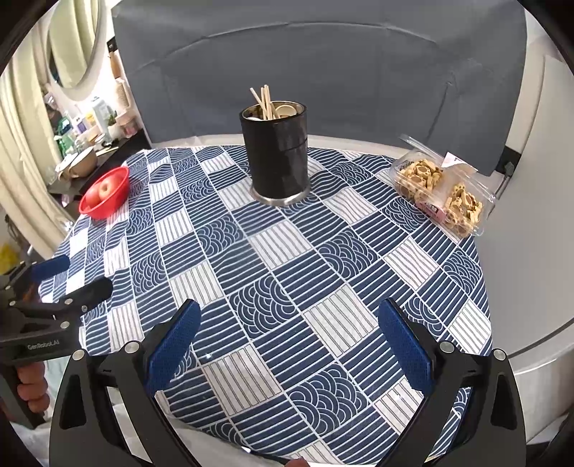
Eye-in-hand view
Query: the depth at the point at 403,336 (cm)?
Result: Its depth is about 7.9 cm.
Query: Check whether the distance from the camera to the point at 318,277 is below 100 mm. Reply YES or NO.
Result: NO.
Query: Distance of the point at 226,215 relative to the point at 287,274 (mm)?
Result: approx 165 mm
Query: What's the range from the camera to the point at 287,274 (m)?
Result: Estimated at 0.309 m.
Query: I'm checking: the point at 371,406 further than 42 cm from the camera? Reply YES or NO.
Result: NO.
